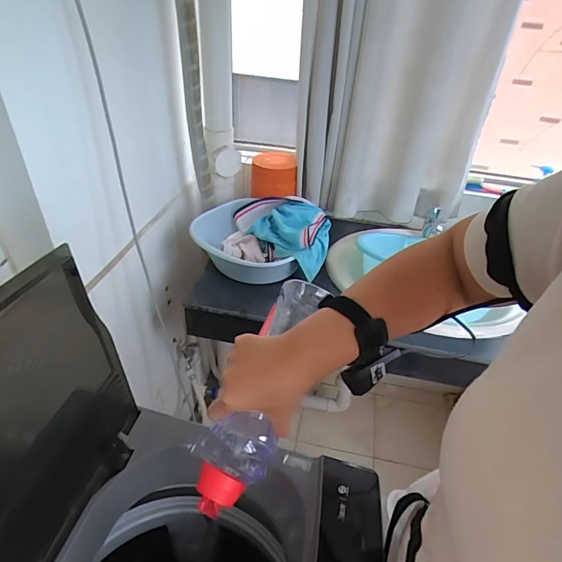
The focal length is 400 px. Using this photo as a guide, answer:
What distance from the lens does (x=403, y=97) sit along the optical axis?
0.882 m

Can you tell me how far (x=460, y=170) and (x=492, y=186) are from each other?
13.8 centimetres

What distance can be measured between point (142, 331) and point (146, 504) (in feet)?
1.666

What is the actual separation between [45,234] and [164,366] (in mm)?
587

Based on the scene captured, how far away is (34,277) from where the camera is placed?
41.0 cm

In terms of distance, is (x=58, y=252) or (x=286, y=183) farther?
(x=286, y=183)

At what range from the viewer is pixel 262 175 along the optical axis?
113.6 cm

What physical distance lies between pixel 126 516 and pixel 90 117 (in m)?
0.682

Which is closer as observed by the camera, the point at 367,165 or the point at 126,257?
the point at 126,257

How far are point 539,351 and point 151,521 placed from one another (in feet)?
2.025

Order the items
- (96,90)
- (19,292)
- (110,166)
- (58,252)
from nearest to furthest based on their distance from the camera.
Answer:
(19,292), (58,252), (96,90), (110,166)

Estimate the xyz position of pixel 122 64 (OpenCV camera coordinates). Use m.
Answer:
(-0.391, -0.532, 0.988)

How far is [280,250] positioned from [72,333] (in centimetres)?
47.3

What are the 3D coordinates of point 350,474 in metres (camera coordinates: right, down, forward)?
(0.102, 0.284, 0.589)

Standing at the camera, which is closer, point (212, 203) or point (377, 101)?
point (377, 101)

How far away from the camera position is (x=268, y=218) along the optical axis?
1.059 m

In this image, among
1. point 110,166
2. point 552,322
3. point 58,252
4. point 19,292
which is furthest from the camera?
point 110,166

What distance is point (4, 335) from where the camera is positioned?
668 millimetres

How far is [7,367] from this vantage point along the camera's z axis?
2.200ft

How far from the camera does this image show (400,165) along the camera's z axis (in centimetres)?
112.1

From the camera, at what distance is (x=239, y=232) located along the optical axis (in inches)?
43.84

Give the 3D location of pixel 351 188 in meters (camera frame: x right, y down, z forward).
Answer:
(0.203, -0.264, 1.152)

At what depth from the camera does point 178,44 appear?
3.110ft
